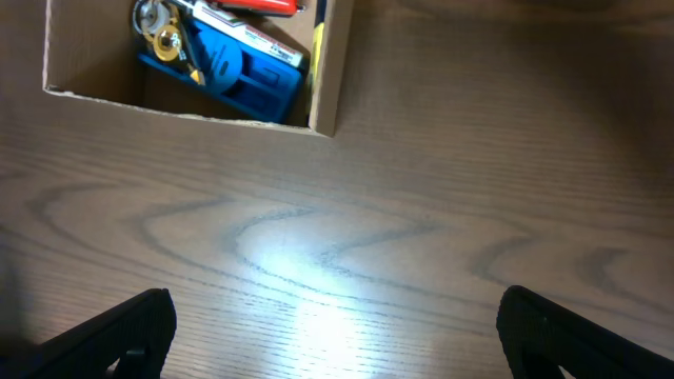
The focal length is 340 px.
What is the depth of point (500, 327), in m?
0.093
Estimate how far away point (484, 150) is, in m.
0.299
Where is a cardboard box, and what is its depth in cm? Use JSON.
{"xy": [95, 72], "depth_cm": 26.4}
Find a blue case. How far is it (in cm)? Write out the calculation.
Location: (256, 83)
Edges: (209, 93), (236, 40)
Span in pixels = sqrt((236 - 209)^2 + (93 - 40)^2) = 59 px
Actual span: about 5.0 cm
Depth = focal length * actual span / span in pixels = 340 * 5.0 / 59 = 28.8 cm
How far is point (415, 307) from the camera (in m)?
0.319
